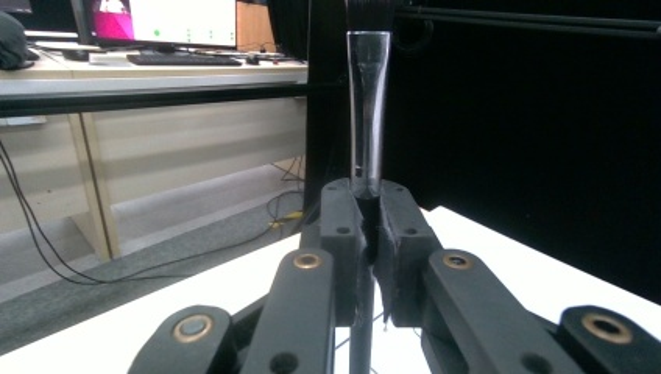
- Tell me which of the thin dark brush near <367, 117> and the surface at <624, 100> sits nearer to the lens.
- The thin dark brush near <367, 117>.
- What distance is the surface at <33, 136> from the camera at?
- About 1.027 m.
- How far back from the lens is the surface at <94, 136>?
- About 1.159 m.
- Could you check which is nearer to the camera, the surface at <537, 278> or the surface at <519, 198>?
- The surface at <537, 278>.
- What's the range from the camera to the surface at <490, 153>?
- About 1.189 m.
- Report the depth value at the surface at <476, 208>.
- About 1.286 m.
